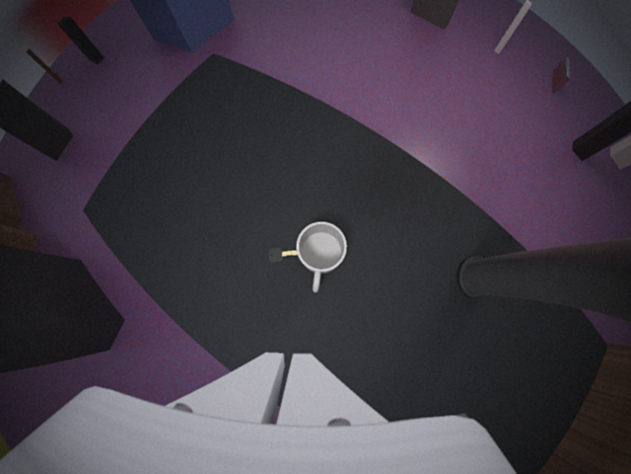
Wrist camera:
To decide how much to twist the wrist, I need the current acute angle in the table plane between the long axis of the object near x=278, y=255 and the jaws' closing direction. Around 6°
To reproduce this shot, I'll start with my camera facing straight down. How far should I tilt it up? Around 10°
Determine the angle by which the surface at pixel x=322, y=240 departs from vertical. Around 90°
